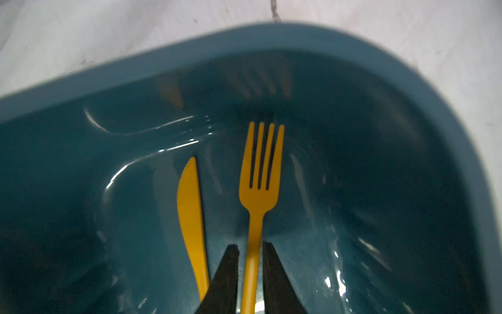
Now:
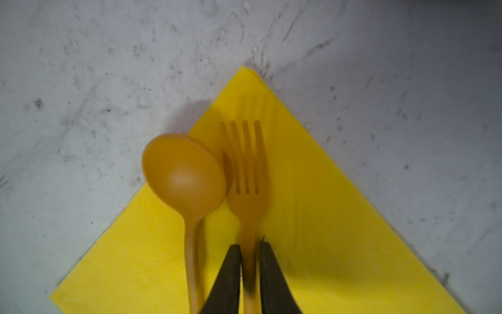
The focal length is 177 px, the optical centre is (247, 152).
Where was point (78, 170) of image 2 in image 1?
out of view
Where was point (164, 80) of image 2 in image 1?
out of view
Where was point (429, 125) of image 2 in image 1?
out of view
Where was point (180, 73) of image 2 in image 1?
out of view
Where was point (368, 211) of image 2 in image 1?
out of view
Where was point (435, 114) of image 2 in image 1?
out of view
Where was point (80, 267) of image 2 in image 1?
out of view
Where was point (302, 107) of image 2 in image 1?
out of view
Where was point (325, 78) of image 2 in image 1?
out of view
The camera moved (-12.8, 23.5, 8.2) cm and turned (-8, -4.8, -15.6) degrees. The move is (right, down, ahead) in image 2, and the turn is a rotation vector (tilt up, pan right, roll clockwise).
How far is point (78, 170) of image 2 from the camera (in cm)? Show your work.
Same point in image 1: out of view, so can't triangulate
Estimated depth ≈ 10.9 cm
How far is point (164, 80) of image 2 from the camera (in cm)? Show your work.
Same point in image 1: out of view, so can't triangulate
Estimated depth ≈ 9.1 cm
